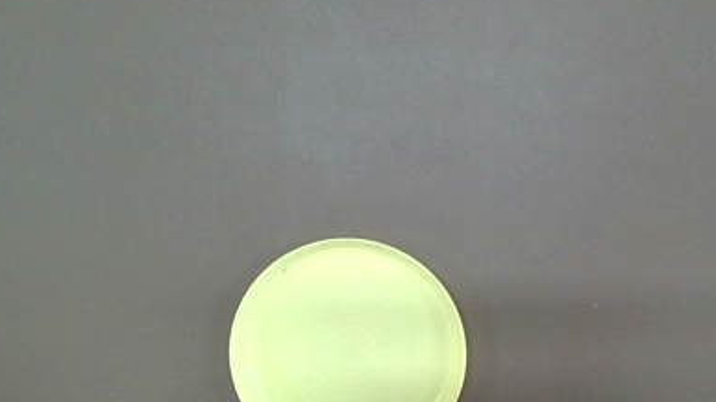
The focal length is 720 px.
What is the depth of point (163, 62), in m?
0.548
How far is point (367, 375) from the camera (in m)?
0.581
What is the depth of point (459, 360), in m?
0.575
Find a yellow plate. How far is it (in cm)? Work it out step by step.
Position in the image: (348, 338)
Edge pixels: (230, 353), (465, 353)
Apparent size = 465 - 230 = 235 px
Actual size ≈ 18.7 cm
Distance from the camera = focal length * actual size / apparent size = 720 * 18.7 / 235 = 57.3 cm
